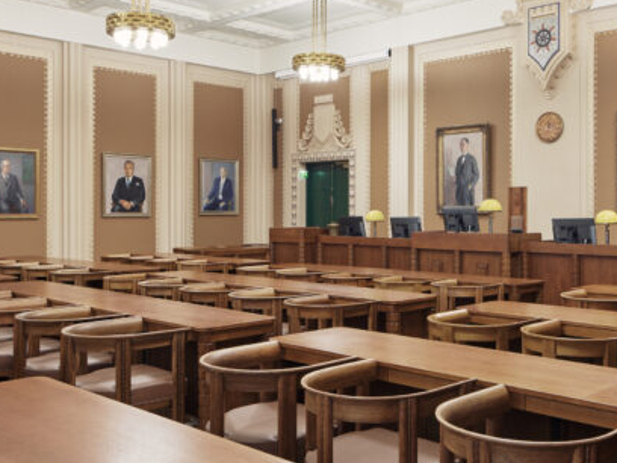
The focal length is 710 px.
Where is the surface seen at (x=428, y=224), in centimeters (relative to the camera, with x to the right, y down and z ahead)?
(173, -10, 1015)

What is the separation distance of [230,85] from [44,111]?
10.5 ft

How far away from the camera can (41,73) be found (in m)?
10.5

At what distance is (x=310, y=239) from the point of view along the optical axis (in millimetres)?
8973

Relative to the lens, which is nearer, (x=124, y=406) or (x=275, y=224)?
(x=124, y=406)

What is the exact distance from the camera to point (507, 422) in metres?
3.09

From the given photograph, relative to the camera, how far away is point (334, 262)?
8.84m

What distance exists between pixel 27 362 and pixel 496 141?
688 centimetres

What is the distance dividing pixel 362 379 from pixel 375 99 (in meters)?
8.74

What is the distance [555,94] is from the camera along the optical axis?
8.66 metres

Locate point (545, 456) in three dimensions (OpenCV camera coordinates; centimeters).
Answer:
(62, 59, 184)

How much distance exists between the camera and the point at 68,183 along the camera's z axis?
1075 cm

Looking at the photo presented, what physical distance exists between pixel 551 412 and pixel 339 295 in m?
2.66

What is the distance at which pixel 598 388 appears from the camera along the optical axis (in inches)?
91.7

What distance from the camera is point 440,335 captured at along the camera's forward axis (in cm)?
372

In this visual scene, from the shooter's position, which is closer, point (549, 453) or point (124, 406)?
point (549, 453)

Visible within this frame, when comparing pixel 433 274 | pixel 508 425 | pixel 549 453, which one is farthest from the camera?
pixel 433 274

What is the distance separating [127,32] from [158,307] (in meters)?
3.92

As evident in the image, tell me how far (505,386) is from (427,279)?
3.54 meters

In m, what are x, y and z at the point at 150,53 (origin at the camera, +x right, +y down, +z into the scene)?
(-2.46, -2.81, 11.45)

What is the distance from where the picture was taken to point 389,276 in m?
6.17

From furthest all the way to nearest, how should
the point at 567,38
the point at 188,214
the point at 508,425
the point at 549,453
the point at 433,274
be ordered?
the point at 188,214 → the point at 567,38 → the point at 433,274 → the point at 508,425 → the point at 549,453
